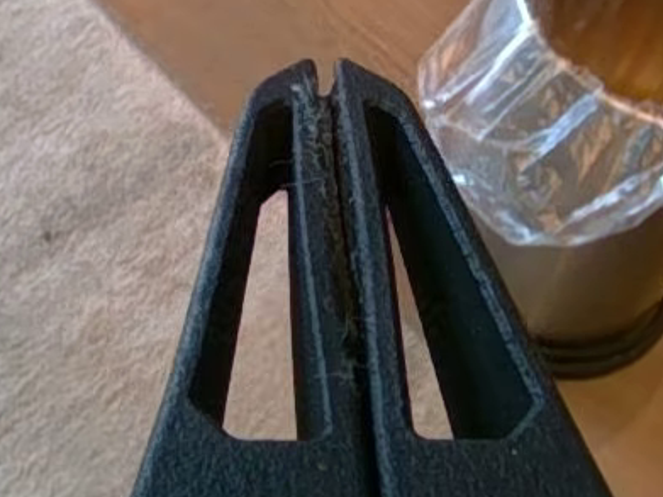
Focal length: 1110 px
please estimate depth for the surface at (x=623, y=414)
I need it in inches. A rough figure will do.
35

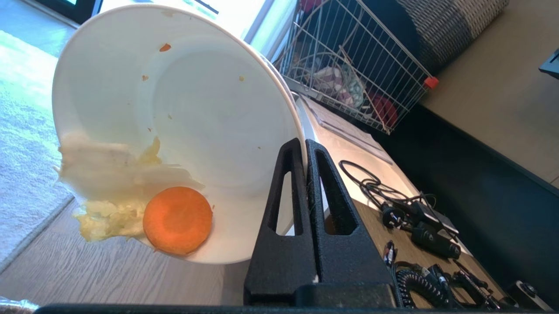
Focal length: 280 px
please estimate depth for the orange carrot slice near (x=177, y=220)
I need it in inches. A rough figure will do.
6

